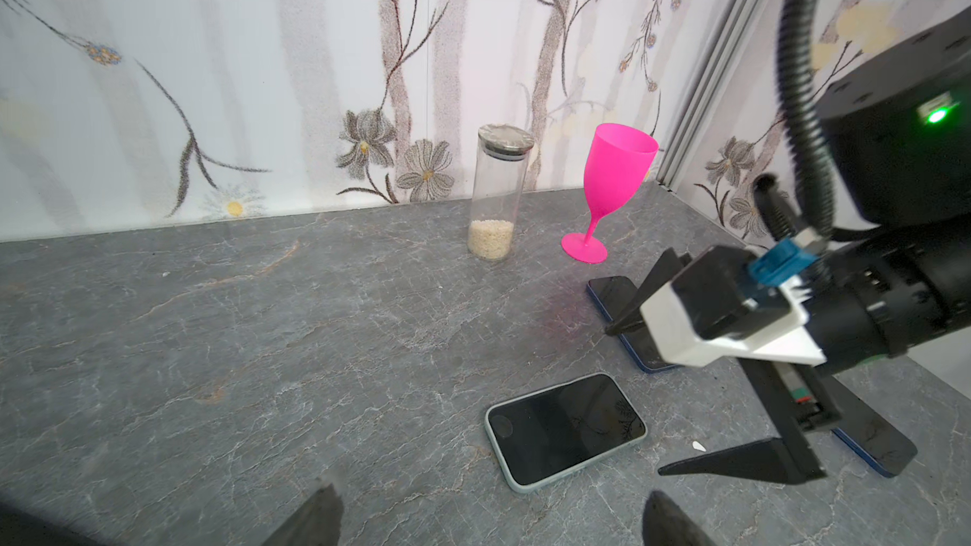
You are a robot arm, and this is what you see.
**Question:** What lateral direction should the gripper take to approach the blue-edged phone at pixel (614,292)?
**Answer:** Right

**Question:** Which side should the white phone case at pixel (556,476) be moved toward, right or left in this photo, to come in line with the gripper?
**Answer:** Left

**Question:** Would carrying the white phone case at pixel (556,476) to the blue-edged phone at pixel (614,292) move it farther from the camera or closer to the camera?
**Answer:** Farther

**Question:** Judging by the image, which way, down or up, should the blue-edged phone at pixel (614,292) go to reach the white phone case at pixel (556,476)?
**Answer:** Down

